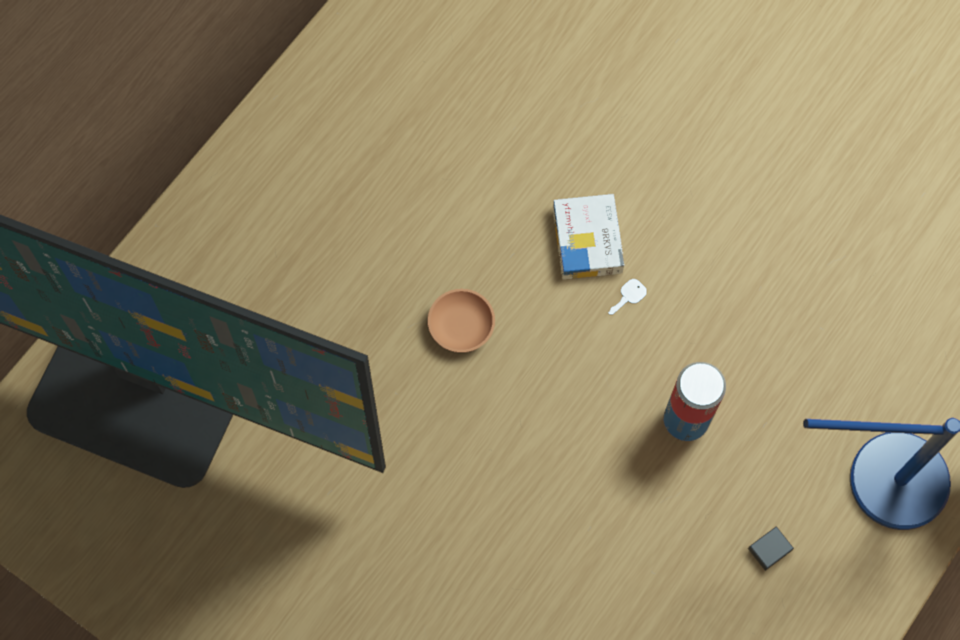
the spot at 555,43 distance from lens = 2.11 meters.
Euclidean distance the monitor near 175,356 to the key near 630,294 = 0.56 meters.
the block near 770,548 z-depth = 1.88 meters.
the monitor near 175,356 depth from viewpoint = 1.71 meters.
